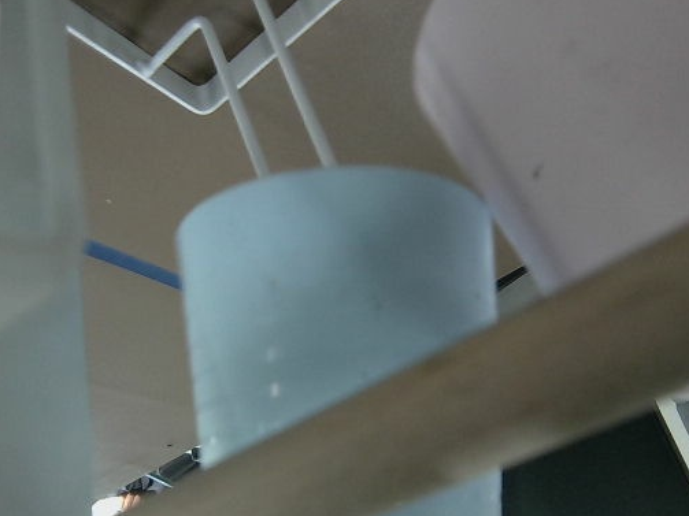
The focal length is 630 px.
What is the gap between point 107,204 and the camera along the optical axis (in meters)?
0.267

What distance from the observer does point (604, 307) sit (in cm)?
5.6

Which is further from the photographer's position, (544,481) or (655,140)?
(544,481)

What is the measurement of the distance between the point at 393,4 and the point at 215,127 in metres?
0.081

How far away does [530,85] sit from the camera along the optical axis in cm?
11.4

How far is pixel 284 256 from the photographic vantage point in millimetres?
98

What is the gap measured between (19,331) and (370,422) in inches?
3.14

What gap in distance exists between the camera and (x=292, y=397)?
0.096 meters

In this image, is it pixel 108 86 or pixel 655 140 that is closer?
pixel 655 140

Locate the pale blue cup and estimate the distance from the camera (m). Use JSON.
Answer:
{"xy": [339, 359], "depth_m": 0.096}

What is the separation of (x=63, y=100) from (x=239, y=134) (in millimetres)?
112

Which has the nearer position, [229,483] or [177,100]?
[229,483]

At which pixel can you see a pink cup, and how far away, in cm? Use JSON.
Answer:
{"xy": [599, 101], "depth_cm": 10.5}

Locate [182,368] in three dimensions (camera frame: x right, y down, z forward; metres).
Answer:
(-0.105, 0.072, 0.406)

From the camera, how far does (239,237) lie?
0.329ft

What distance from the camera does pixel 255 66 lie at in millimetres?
216

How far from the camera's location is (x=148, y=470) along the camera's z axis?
1.786 ft

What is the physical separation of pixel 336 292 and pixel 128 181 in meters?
0.188

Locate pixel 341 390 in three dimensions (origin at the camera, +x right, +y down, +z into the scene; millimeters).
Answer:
(0, 20, 95)
